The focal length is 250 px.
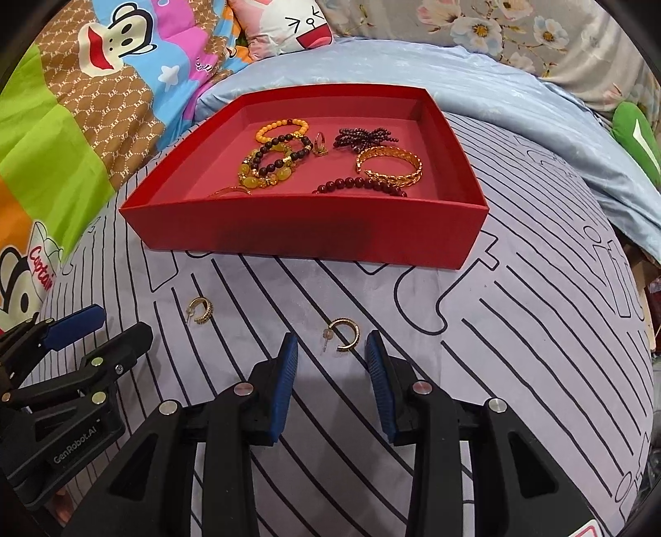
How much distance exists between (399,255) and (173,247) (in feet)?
0.542

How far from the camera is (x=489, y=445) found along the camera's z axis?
51 mm

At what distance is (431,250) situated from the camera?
133 millimetres

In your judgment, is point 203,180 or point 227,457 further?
point 203,180

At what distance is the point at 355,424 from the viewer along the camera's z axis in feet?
0.347

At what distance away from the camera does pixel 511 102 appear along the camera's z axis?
286 mm

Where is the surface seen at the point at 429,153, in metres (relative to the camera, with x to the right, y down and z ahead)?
(0.096, -0.122, 0.218)

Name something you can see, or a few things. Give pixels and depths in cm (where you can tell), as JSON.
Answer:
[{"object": "gold chain bangle", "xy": [391, 167]}, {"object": "red tray", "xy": [288, 231], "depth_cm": 13.8}, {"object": "pink cushion", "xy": [288, 24]}]

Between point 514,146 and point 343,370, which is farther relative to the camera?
point 514,146

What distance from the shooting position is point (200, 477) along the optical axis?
0.294 feet

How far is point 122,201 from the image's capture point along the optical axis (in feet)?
0.797

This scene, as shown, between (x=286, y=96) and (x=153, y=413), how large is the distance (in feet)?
1.149

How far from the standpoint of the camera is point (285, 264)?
159mm

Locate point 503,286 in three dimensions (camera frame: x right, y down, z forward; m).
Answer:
(0.109, 0.005, 0.135)

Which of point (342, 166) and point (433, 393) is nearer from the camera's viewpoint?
point (433, 393)

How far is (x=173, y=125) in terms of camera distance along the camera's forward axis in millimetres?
350

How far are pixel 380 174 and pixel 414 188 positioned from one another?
0.034 meters

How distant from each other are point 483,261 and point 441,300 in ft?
0.152
